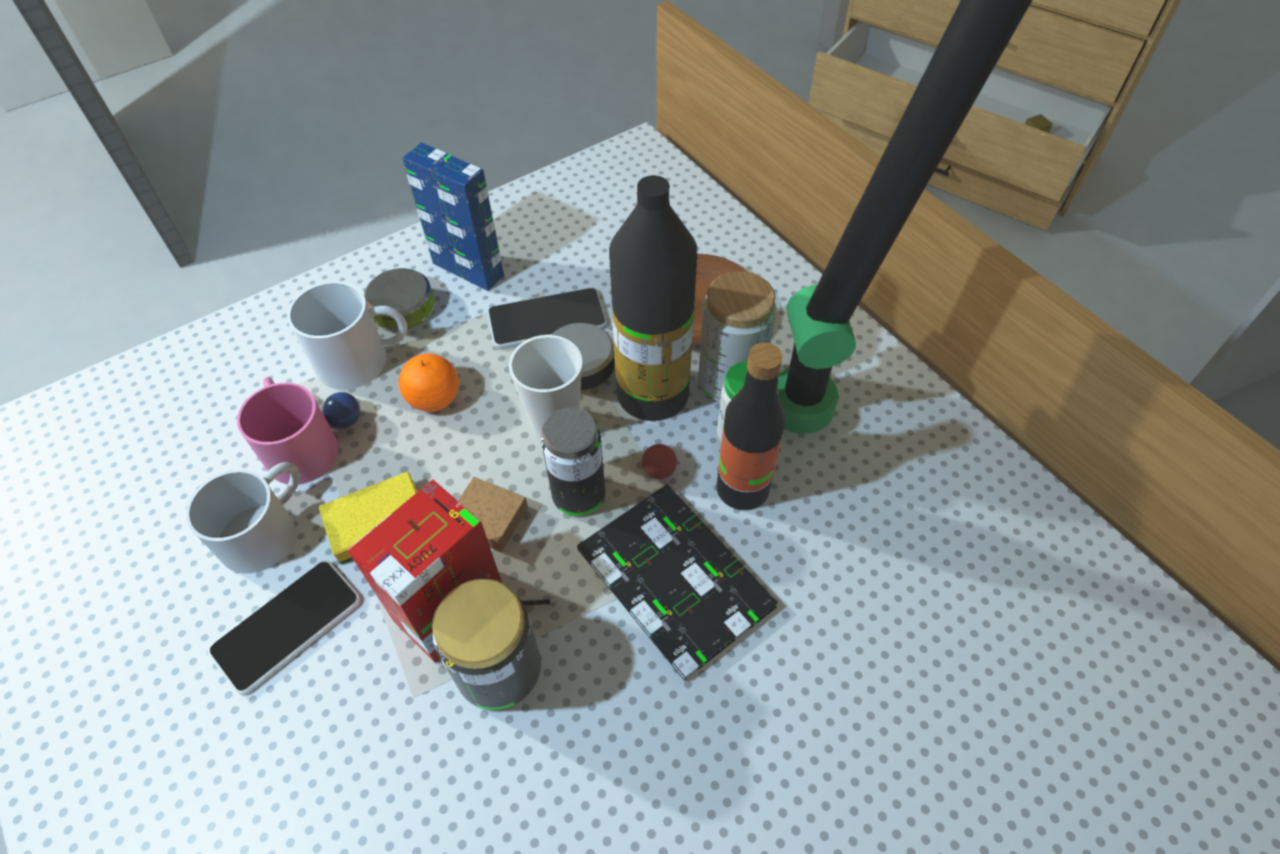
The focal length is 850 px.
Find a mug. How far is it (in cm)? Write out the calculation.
Pixel: (348, 347)
Endpoints: (292, 301), (384, 363)
Apparent size = √((384 - 292)² + (363 - 301)²) = 111 px
Real size ≈ 12.6 cm
Distance = focal length · real size / apparent size = 850 · 12.6 / 111 = 96.5 cm
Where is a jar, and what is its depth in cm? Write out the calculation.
Pixel: (733, 325)
Endpoints: (701, 334), (770, 339)
Apparent size = √((770 - 701)² + (339 - 334)²) = 69 px
Real size ≈ 7.5 cm
Distance = focal length · real size / apparent size = 850 · 7.5 / 69 = 92.4 cm
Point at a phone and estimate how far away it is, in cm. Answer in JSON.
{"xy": [544, 316], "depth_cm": 109.3}
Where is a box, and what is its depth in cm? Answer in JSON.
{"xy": [423, 559], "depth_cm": 73.0}
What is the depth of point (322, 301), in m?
1.03
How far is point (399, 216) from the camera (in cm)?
226.6
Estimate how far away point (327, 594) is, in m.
0.88
